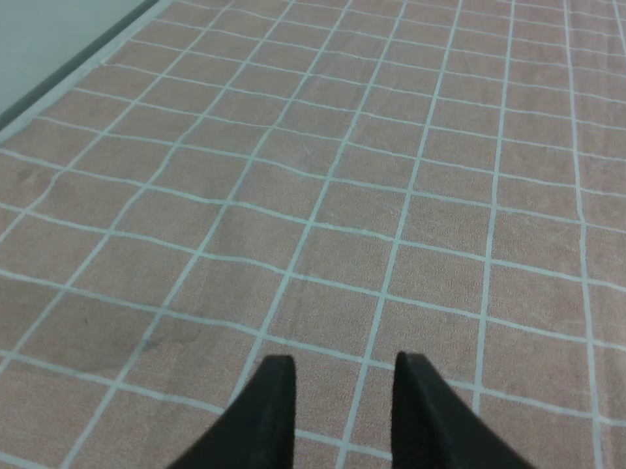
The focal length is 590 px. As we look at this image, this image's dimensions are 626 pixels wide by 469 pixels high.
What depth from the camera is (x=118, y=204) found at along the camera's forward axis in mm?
307

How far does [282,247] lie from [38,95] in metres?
0.22

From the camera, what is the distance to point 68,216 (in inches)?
11.75

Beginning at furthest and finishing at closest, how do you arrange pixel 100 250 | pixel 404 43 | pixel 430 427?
pixel 404 43, pixel 100 250, pixel 430 427

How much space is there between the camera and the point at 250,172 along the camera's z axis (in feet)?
1.09

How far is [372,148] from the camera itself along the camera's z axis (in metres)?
0.36

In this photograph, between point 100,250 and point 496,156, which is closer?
point 100,250

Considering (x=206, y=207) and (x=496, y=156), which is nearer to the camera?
(x=206, y=207)

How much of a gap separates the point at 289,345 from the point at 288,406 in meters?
0.15

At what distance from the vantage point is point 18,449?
0.21 metres

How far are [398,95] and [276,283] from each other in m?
0.19

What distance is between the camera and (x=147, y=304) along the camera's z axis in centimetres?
26.0

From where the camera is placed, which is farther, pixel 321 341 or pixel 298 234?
pixel 298 234

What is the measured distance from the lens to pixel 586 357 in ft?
0.82

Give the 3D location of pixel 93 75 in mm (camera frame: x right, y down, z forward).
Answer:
(-147, -107, 400)

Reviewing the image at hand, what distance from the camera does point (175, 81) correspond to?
0.40 metres

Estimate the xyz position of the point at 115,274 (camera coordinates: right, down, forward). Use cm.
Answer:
(-9.0, 1.8, 27.2)

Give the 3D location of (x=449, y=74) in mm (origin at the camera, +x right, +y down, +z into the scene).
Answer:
(99, -116, 427)

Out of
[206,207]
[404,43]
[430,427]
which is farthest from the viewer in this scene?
[404,43]

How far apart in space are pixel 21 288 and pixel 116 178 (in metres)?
0.08

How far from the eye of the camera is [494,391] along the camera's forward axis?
0.24 m

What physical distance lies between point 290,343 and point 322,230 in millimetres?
72

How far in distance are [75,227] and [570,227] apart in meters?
0.26
